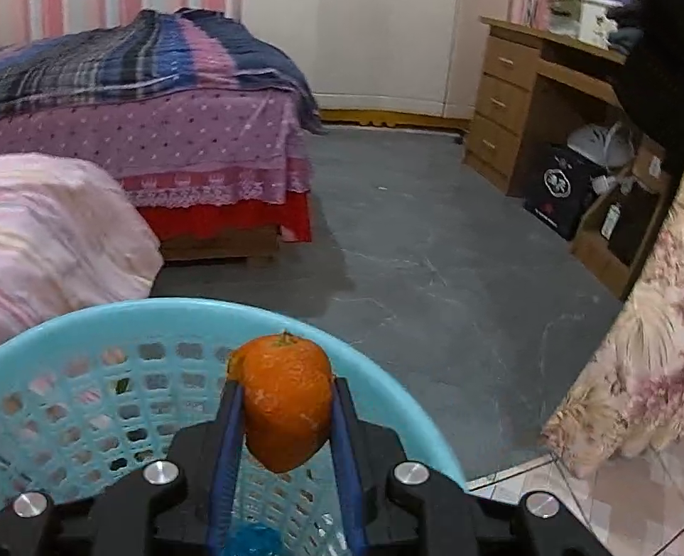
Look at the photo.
### Which is at less depth: the orange peel near (285,407) or the spot at pixel (127,322)?
orange peel near (285,407)

### Which has more distance from the camera: the wooden desk near (530,94) or the basket near (12,436)?
wooden desk

### Compute the depth of the spot at pixel (180,229) in camera coordinates. (Unit: centimetres) Leave out the unit.
94.7

